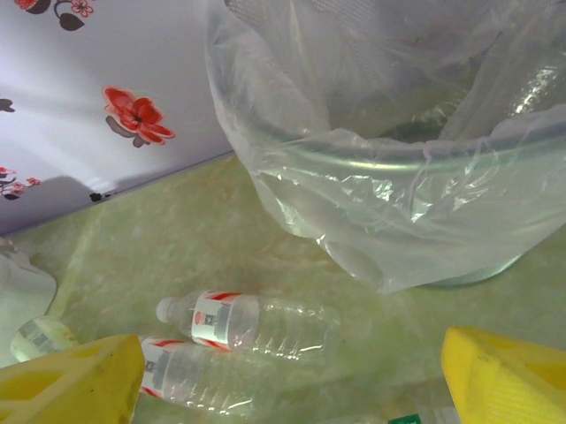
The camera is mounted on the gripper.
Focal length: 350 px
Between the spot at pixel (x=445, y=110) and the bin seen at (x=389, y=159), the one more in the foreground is the bin seen at (x=389, y=159).
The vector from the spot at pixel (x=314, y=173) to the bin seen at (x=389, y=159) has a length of 1 inch.
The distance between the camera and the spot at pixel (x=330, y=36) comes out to 12 inches.
